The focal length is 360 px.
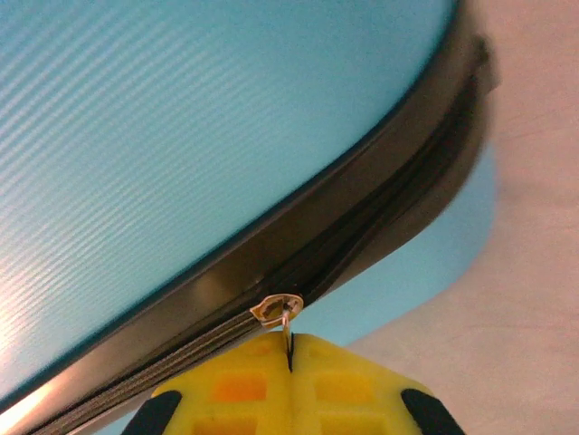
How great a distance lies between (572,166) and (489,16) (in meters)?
0.111

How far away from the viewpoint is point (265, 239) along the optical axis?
3.14 inches

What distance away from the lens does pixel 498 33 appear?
0.657ft

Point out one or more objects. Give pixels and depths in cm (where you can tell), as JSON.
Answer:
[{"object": "turquoise shell", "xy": [181, 109], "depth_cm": 6.0}, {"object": "black zipper band", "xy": [362, 236]}, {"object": "slider", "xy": [278, 308], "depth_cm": 8.9}]

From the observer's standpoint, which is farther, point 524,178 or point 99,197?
point 524,178

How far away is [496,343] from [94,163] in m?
0.158

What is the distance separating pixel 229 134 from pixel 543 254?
0.480 feet

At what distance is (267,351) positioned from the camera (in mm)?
79

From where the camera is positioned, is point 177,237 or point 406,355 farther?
point 406,355

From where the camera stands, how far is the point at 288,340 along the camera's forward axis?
0.083 m

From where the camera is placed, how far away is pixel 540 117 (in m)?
0.169

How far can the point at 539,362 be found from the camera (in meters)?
0.134

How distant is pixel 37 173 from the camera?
0.201 ft

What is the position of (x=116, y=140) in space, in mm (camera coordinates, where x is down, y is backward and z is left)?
(-14, -61, 29)

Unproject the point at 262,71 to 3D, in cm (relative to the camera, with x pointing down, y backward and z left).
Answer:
(-2.5, -6.0, 0.4)

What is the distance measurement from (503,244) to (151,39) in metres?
0.162

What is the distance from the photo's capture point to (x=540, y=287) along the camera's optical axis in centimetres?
14.3

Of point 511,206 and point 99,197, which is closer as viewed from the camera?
point 99,197
